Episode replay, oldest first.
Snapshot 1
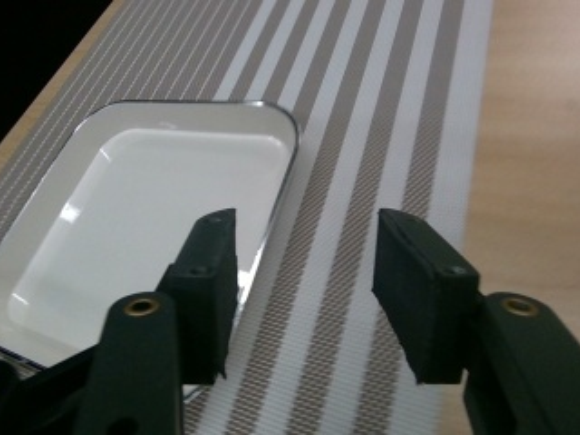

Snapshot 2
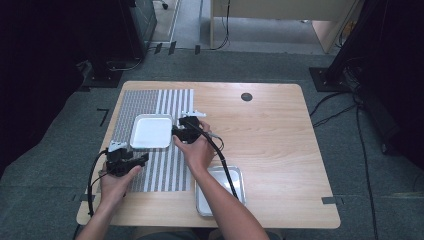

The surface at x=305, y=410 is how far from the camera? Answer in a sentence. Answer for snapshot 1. The distance between the camera and the surface at x=305, y=410 comes out to 14.2 cm.
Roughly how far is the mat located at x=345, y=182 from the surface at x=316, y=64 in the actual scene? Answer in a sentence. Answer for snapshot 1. From the mat located at x=345, y=182 to the surface at x=316, y=64 it is 8.7 cm.
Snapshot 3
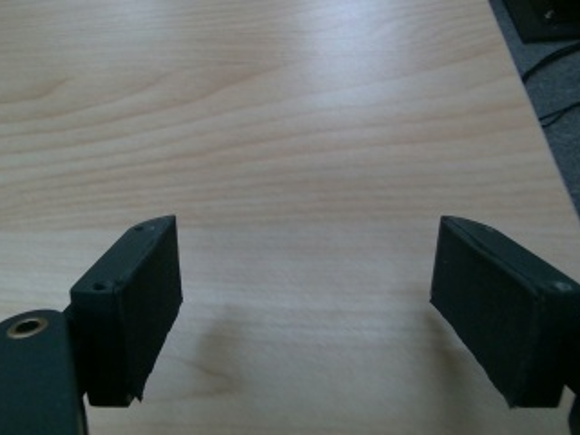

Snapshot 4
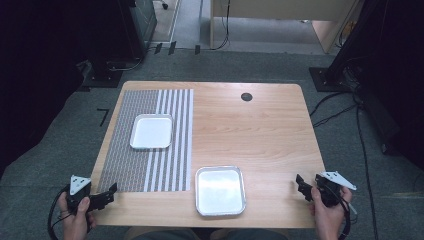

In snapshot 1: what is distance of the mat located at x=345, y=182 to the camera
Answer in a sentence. The distance from the camera to the mat located at x=345, y=182 is 18.6 cm.
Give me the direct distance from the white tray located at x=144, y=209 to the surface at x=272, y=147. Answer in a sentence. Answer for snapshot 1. The straight-line distance between the white tray located at x=144, y=209 and the surface at x=272, y=147 is 7.8 cm.
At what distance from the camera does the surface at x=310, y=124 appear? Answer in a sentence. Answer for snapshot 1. The surface at x=310, y=124 has a depth from the camera of 21.0 cm.
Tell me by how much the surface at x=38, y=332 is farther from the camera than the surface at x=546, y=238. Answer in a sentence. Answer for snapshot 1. Seen from the camera, the surface at x=38, y=332 lies further off than the surface at x=546, y=238 by about 4.3 cm.
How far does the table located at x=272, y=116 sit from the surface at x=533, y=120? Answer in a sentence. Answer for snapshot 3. A straight line from the surface at x=533, y=120 to the table located at x=272, y=116 would be 9.6 cm long.
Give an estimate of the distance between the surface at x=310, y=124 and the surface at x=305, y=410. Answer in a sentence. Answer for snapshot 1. As the crow flies, the surface at x=310, y=124 to the surface at x=305, y=410 is 13.8 cm.
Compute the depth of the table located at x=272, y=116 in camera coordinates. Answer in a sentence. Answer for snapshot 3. The table located at x=272, y=116 appears at a camera distance of 15.8 cm.
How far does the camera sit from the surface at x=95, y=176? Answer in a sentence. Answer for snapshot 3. The z-distance from the camera to the surface at x=95, y=176 is 15.0 cm.
